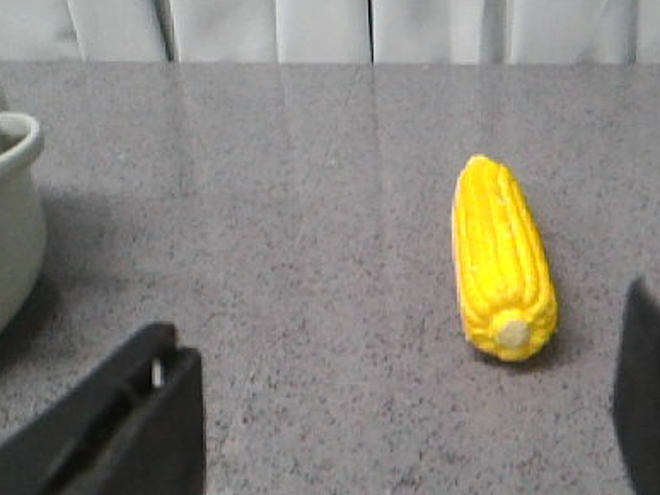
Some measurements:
I need to know whether the corn at column 503, row 280 is too wide for fingers that open to 2.8 cm. Is it?
A: No B: Yes
B
For horizontal centring in the photo, must the corn at column 503, row 280 travel left or right?
A: right B: left
B
